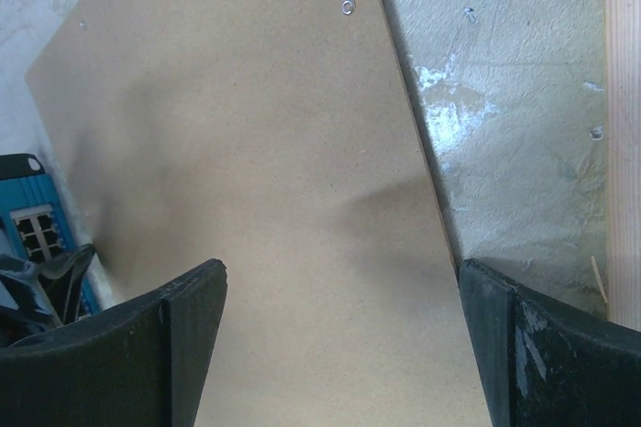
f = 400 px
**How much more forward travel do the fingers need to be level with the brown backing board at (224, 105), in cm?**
Something like 9.0 cm.

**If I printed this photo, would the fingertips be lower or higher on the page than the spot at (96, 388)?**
The fingertips are higher in the photo.

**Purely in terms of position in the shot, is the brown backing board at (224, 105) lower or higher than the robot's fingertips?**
In the shot, the brown backing board at (224, 105) appears higher than the robot's fingertips.

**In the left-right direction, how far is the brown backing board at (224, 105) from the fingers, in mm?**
60 mm to the left.

